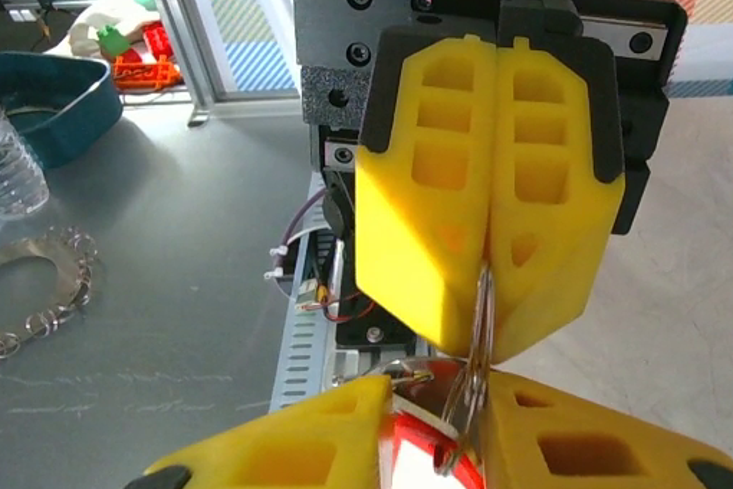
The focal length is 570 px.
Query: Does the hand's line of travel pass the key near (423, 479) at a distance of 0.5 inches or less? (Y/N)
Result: N.
